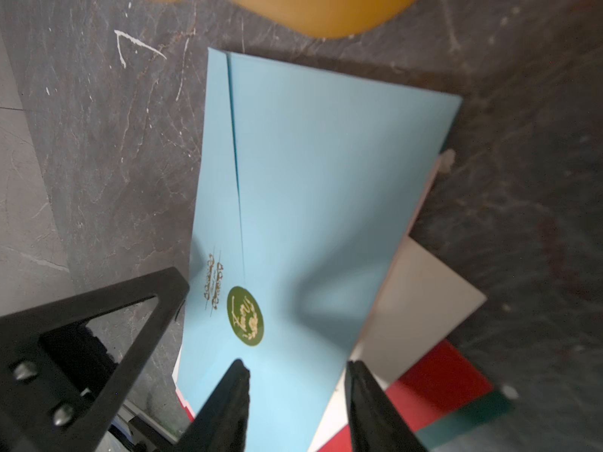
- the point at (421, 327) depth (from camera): 0.092 meters.
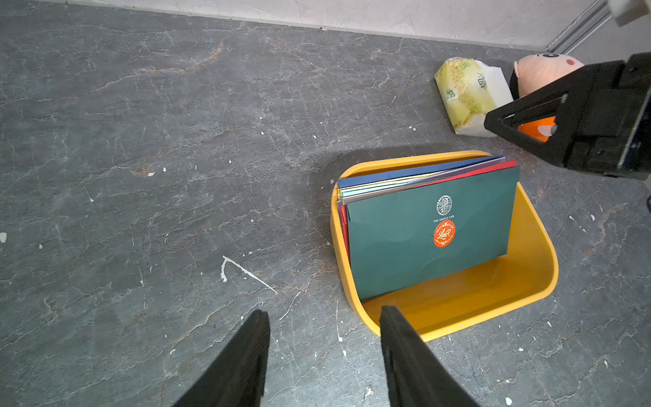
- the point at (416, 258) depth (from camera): 0.246 meters.
